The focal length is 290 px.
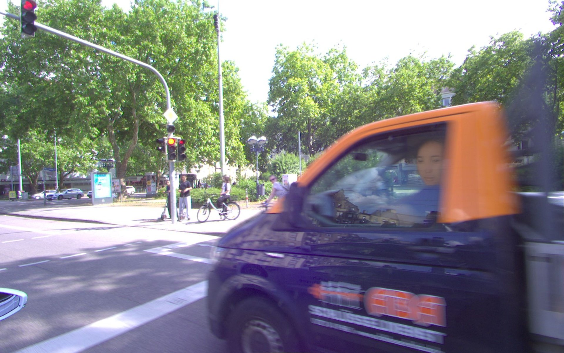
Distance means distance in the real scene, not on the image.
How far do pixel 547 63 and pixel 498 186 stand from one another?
0.54 meters

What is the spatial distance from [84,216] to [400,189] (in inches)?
644

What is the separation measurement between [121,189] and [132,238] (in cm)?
1839

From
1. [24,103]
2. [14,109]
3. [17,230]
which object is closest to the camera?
[17,230]

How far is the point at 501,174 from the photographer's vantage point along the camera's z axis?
1.42 meters

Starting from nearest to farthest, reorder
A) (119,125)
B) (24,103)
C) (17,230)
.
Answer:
(17,230)
(24,103)
(119,125)

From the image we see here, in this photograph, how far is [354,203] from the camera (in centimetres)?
179

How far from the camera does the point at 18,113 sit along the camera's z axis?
22.9m

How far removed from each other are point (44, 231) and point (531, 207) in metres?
13.3

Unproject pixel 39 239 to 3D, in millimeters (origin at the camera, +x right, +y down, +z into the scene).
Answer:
(-7230, 1658, 8577)

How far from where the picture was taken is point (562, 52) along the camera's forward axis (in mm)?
1237

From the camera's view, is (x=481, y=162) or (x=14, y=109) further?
(x=14, y=109)

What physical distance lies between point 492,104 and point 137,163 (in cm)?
7405

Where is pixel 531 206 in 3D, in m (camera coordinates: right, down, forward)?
(1.34, 0.13, 1.55)

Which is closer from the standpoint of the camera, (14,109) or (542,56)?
(542,56)

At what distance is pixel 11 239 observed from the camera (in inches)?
345

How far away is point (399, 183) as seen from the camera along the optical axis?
1.65 metres

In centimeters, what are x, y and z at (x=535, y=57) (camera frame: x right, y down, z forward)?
(107, -51, 122)

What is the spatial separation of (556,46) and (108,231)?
1135 cm

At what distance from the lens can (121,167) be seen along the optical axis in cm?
2879

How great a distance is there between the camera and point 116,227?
10722 mm

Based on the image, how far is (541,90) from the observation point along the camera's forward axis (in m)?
1.33

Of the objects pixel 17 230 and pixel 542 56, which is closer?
pixel 542 56
